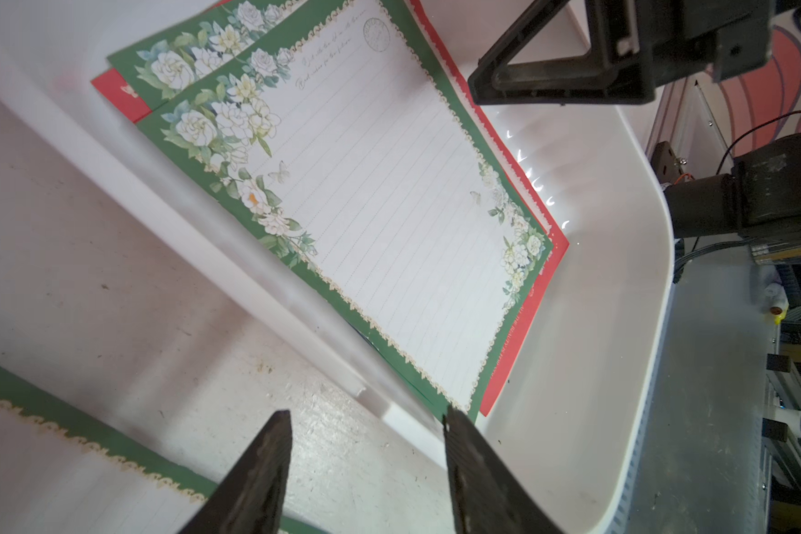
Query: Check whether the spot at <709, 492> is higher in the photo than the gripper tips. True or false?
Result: false
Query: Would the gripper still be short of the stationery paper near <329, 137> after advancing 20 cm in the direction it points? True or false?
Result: false
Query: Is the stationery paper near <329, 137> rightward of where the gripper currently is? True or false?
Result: false
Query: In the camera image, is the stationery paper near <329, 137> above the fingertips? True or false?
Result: true
